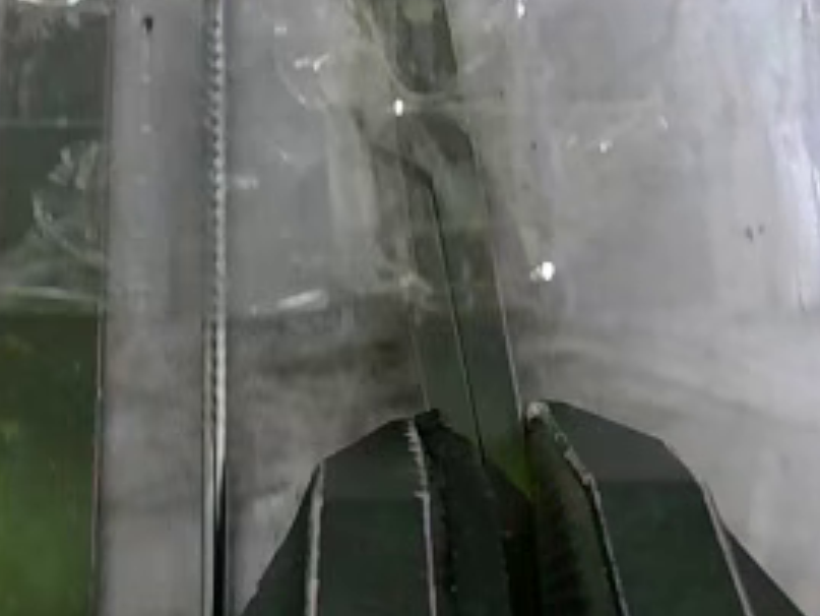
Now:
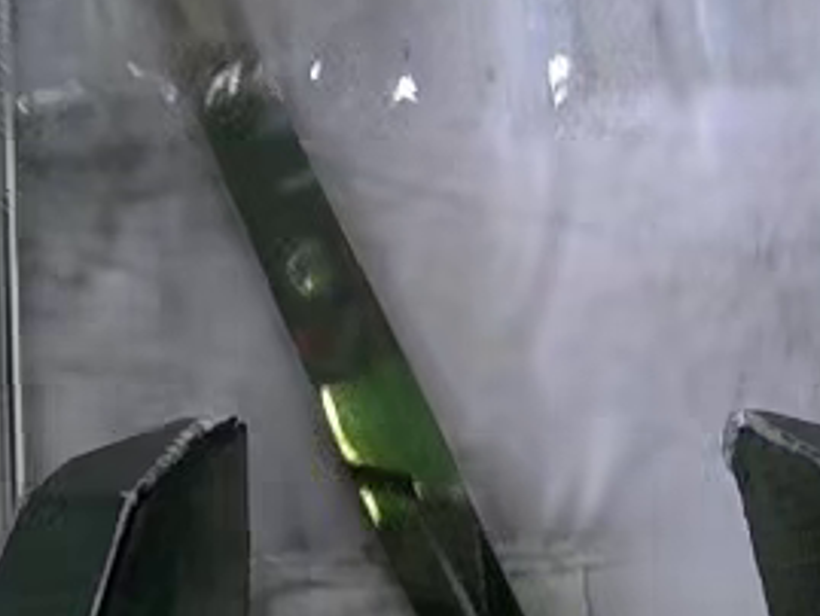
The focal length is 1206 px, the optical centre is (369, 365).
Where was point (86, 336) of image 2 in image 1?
hidden
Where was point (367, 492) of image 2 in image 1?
moved
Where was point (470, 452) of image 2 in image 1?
out of view
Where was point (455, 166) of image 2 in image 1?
[742, 375]
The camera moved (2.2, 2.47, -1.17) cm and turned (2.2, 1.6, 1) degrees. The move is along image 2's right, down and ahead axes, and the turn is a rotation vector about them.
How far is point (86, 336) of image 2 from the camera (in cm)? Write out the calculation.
In image 1: hidden, so can't triangulate
Depth ≈ 11.5 cm
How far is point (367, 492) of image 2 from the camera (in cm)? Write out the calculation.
In image 1: it moved, so can't triangulate
Depth ≈ 10.9 cm
